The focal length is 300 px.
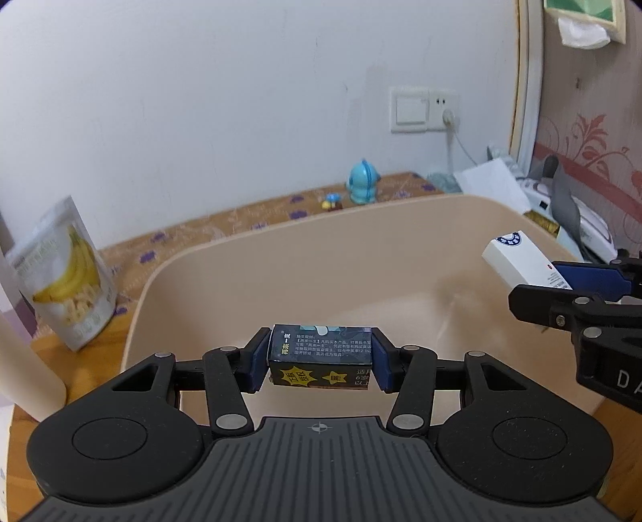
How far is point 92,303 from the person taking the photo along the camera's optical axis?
0.285m

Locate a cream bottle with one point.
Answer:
(24, 353)

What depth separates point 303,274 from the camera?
246 mm

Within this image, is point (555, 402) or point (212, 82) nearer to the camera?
point (555, 402)

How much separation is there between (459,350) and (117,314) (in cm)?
39.9

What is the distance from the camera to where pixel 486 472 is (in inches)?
1.57

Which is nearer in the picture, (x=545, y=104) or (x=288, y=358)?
(x=288, y=358)

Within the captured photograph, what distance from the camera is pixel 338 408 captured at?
0.719 feet

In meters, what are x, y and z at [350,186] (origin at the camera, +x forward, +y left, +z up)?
(0.477, -0.050, 0.126)

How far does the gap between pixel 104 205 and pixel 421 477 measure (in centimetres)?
55.5

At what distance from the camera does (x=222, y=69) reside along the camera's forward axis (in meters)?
0.366

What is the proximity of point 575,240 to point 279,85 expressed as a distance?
56.5 cm

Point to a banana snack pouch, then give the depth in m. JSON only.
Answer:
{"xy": [68, 273], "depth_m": 0.256}

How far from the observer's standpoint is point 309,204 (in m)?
0.492

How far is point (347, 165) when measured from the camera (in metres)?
0.539

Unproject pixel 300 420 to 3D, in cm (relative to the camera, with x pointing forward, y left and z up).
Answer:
(6.2, 0.4, -3.6)

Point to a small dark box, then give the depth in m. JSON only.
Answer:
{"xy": [321, 355], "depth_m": 0.126}

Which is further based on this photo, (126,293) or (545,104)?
(545,104)

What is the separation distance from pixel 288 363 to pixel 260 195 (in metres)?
0.434

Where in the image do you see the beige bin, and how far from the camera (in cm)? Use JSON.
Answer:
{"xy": [225, 257], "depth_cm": 21.6}

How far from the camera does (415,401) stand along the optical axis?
0.068m

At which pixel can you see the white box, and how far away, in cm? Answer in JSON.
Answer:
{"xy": [518, 263], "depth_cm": 13.7}
